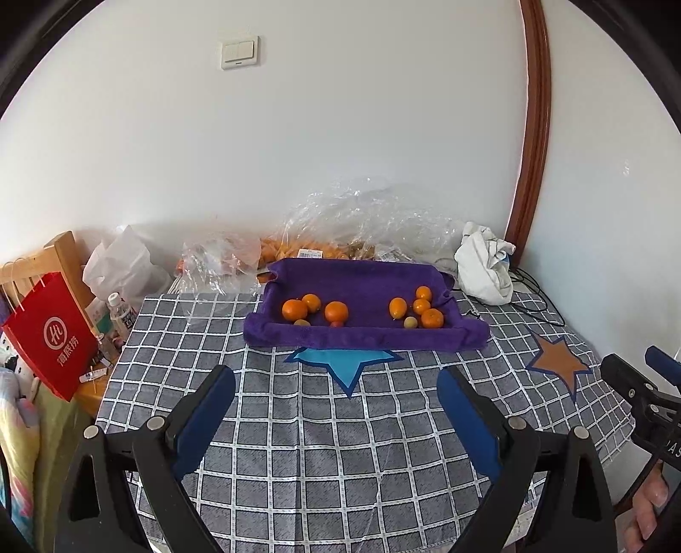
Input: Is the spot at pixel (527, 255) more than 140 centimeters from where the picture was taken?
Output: Nope.
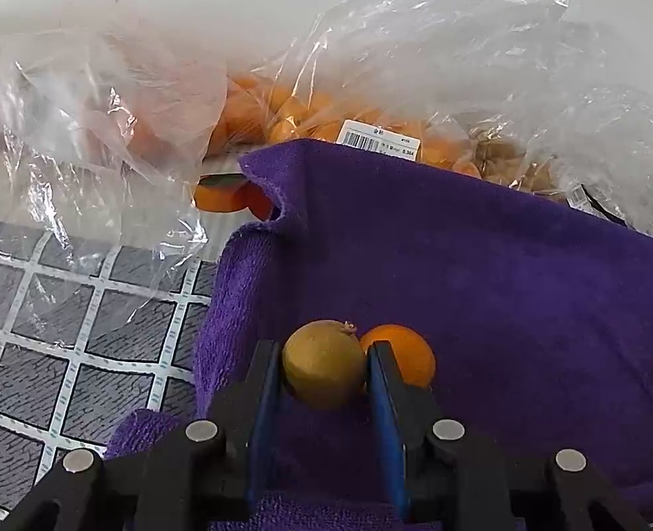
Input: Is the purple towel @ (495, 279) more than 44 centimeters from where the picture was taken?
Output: Nope.
